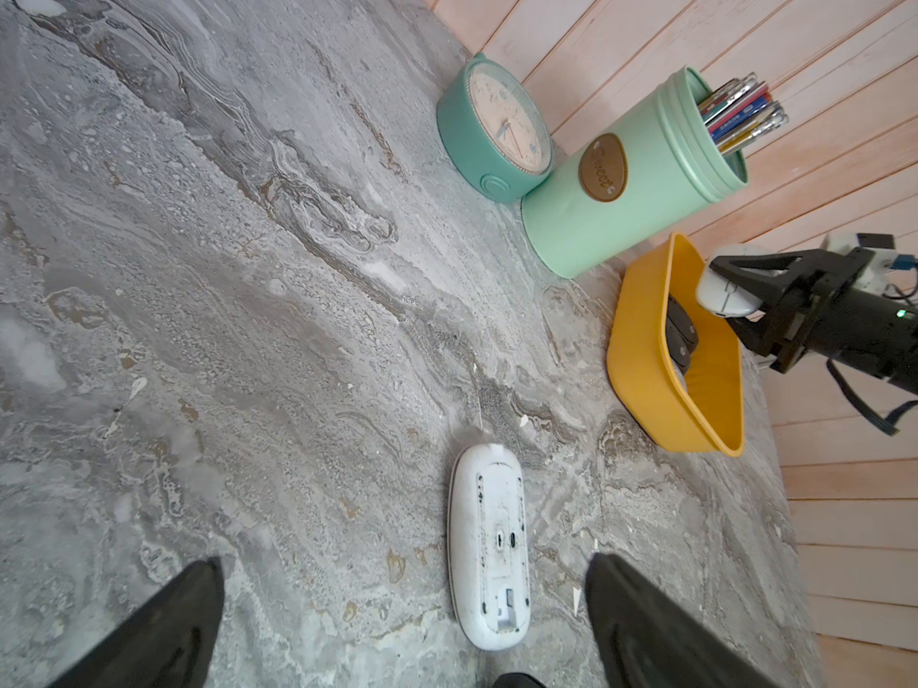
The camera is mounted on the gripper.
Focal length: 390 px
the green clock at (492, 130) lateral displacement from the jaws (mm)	right: 78
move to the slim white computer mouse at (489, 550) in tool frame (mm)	right: 50, down: 115, forward: 93
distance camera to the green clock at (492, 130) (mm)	343
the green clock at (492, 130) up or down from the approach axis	up
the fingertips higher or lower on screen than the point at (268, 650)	higher
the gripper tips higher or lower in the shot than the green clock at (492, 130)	lower
